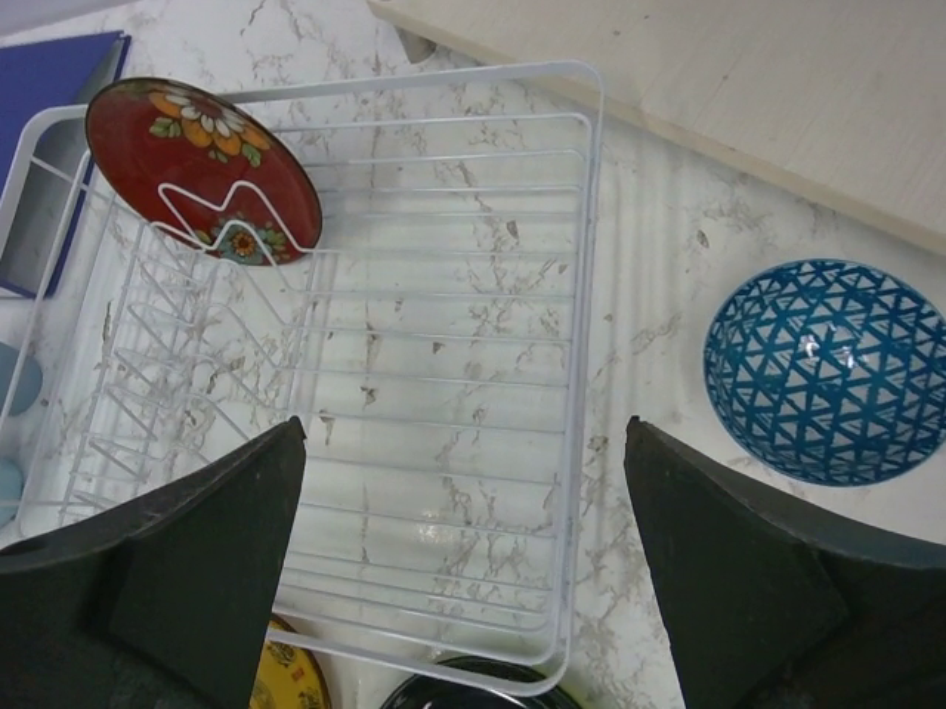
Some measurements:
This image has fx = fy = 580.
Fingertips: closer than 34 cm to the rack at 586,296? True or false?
true
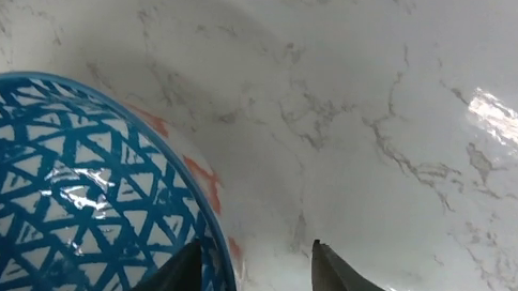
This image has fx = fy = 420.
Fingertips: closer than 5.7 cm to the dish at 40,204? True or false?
false
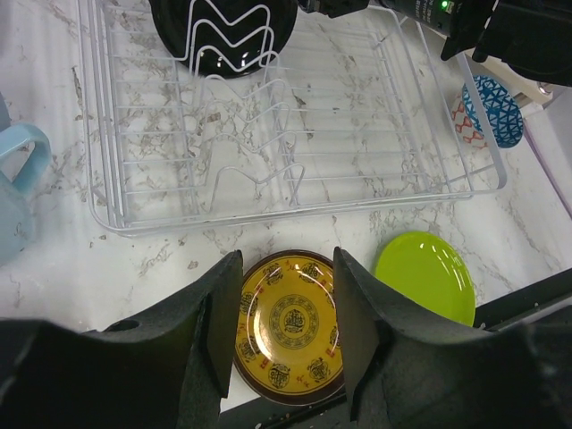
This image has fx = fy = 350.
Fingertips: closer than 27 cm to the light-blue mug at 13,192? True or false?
true
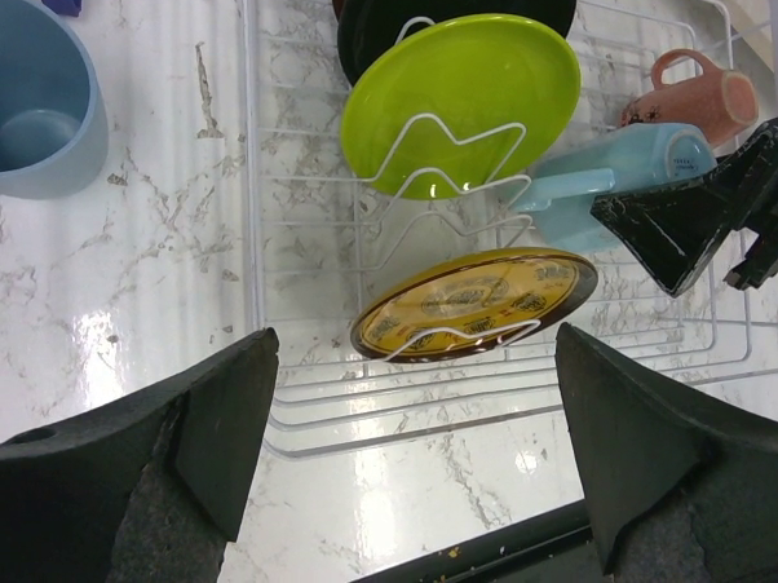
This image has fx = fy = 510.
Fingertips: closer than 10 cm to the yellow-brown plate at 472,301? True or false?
false
